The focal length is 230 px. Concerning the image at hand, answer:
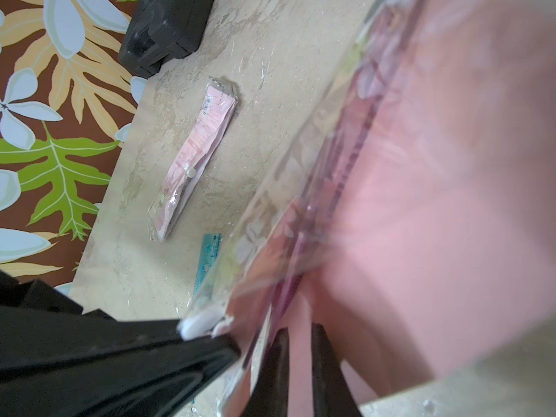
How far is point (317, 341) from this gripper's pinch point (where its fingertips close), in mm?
15

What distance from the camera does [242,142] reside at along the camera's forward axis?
296mm

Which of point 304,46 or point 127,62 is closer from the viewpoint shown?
point 304,46

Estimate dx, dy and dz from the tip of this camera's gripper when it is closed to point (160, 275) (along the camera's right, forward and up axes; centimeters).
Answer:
(-17.0, 24.6, -3.6)

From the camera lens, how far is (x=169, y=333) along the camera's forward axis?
77 millimetres

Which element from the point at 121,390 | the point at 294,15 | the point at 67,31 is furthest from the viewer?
the point at 67,31

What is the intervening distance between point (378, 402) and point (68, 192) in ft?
2.315

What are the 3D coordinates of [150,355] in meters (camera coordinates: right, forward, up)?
(-0.037, 0.072, -0.040)

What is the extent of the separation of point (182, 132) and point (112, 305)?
0.959 feet

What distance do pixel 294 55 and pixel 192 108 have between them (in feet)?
0.689

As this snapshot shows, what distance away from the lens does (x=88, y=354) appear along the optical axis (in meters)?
0.070

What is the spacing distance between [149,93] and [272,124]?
0.436 m

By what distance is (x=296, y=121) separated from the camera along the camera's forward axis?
24.6 centimetres

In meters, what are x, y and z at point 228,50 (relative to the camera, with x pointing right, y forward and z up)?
(-0.076, 0.378, 0.233)

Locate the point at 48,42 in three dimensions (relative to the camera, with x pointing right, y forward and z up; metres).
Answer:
(-0.459, 0.513, 0.312)

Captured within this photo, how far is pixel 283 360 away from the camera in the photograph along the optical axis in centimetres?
7.5

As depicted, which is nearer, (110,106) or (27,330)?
(27,330)

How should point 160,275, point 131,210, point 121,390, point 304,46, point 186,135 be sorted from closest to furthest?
1. point 121,390
2. point 304,46
3. point 160,275
4. point 186,135
5. point 131,210

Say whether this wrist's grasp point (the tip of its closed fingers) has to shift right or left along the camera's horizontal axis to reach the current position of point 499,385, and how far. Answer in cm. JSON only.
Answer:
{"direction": "right", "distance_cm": 10.4}

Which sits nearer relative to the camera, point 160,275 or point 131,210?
point 160,275

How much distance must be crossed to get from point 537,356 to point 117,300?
0.495 meters

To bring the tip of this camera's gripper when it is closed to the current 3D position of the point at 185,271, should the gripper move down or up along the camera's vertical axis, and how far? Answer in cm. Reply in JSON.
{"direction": "down", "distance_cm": 2.4}

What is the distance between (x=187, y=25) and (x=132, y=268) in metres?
0.399

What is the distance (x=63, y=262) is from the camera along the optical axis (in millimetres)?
593

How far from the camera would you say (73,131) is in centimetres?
56.4

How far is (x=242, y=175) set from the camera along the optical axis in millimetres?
280

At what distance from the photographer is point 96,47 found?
0.563 metres
